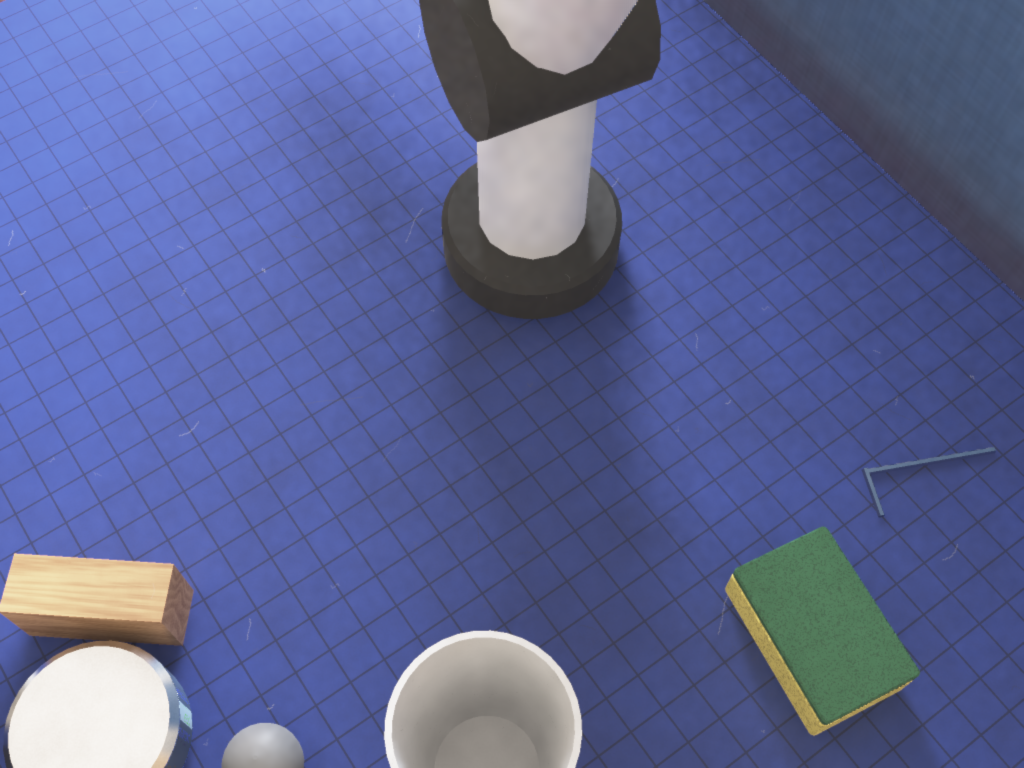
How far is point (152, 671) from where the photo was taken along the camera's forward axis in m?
0.578

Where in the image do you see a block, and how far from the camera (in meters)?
(97, 599), 0.586 meters

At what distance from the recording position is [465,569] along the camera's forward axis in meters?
0.640

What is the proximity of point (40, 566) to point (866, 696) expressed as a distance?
16.54 inches

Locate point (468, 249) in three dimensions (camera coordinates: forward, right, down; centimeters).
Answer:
(69.6, -2.6, -8.0)

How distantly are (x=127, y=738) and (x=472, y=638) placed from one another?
18.4cm

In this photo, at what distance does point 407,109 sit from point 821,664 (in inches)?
17.65

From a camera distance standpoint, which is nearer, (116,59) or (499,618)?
(499,618)

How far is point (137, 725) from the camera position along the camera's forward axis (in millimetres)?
566

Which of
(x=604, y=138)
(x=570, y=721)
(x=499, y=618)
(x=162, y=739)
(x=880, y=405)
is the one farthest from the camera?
(x=604, y=138)

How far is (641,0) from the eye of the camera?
1.782 ft

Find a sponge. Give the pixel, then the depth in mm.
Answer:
[820, 630], 592 mm

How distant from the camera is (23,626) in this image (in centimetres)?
60.6

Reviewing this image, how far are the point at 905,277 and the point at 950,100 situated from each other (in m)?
0.119

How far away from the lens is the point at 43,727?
565 millimetres

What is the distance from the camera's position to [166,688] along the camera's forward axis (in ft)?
1.886

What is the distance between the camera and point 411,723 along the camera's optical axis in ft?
1.747

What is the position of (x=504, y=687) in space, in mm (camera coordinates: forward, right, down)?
(562, -4, 146)

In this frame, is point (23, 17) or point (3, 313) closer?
point (3, 313)
